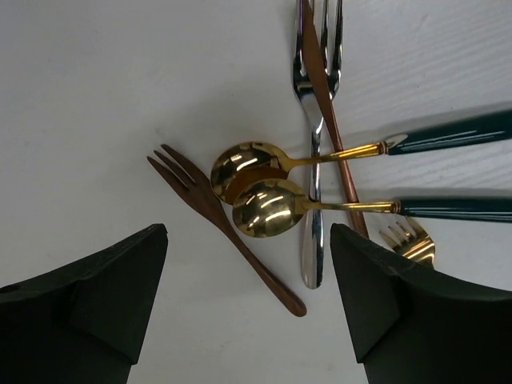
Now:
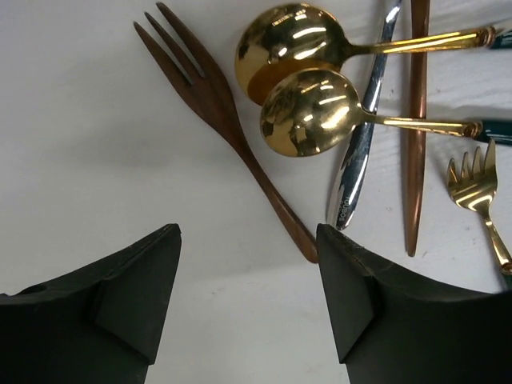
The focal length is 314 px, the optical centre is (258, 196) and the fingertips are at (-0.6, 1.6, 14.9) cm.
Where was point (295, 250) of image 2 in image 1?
[282, 307]
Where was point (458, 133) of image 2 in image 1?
[386, 210]
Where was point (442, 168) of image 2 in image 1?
[384, 236]
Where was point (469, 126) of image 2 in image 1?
[391, 205]
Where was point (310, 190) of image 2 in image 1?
[286, 260]
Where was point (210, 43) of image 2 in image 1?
[198, 163]
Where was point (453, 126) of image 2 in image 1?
[380, 206]
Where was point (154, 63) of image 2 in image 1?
[161, 179]
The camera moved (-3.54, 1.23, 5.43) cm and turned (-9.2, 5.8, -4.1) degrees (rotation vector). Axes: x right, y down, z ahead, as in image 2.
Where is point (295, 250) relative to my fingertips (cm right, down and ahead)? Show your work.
In image 1: (282, 307)
Lens distortion: small
With the camera's turn undone = (282, 307) rotated by (9.2, -5.8, 4.1) degrees = (244, 253)
Disparity in x = 244 - 295 = -51 px
Pixels from centre = 244 - 258 = -14 px
Depth = (focal length × move right - pixels from centre × move ahead) / disparity = (314 × (-3.54) - (-14) × 5.43) / (-51) = (-1111.56 - (-76.02)) / (-51) = -1035.54 / (-51) = 20.3 cm
Right of the camera = (x - centre x) × depth / focal length = (295 - 258) × 20.3 / 314 = 2.4 cm
Down from the camera = (y - centre y) × depth / focal length = (250 - 196) × 20.3 / 314 = 3.5 cm
Offset = (right, down, depth) - fingertips = (2.4, 3.5, 20.3) - (-0.6, 1.6, 14.9) = (3.0, 1.9, 5.4) cm
Between the fingers? no
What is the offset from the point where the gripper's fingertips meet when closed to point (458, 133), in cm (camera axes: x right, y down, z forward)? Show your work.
In image 1: (386, 210)
Lens distortion: small
With the camera's turn undone = (386, 210) rotated by (9.2, -5.8, 4.1) degrees = (351, 168)
Disparity in x = 351 - 458 = -107 px
Pixels from centre = 351 - 258 = 93 px
Depth = (focal length × move right - pixels from centre × move ahead) / disparity = (314 × (-3.54) - 93 × 5.43) / (-107) = (-1111.56 - 504.99) / (-107) = -1616.55 / (-107) = 15.1 cm
Right of the camera = (x - centre x) × depth / focal length = (458 - 258) × 15.1 / 314 = 9.6 cm
Down from the camera = (y - centre y) × depth / focal length = (133 - 196) × 15.1 / 314 = -3.0 cm
Offset = (right, down, depth) - fingertips = (9.6, -3.0, 15.1) - (-0.6, 1.6, 14.9) = (10.2, -4.6, 0.2) cm
Between the fingers? no
